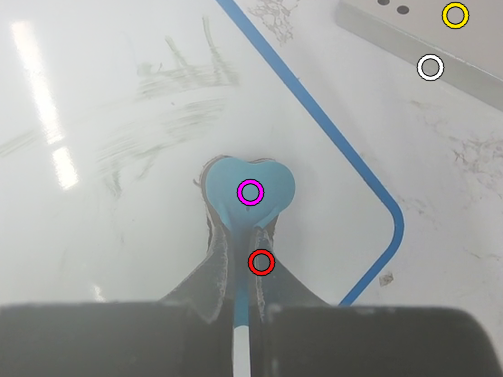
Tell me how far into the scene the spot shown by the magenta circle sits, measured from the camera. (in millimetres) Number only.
141
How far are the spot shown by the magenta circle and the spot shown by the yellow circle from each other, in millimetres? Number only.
199
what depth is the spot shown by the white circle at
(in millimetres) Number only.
238
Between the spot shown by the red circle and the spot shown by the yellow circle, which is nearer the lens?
spot shown by the red circle
